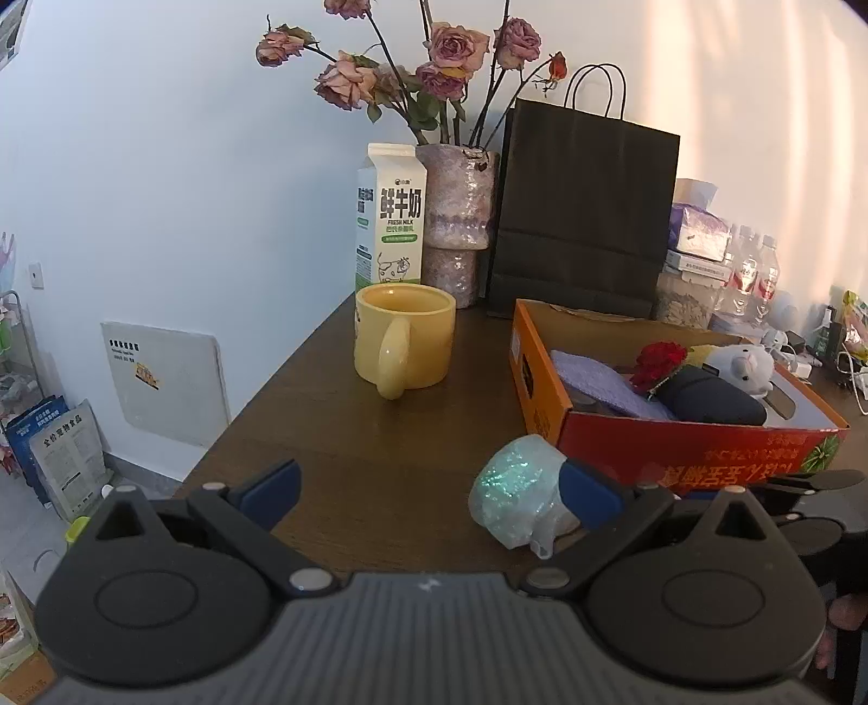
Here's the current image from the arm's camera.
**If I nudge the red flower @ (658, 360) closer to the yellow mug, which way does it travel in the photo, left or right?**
Left

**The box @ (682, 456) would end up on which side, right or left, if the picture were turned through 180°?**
Left

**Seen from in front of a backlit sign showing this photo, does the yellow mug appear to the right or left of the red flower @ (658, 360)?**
Left

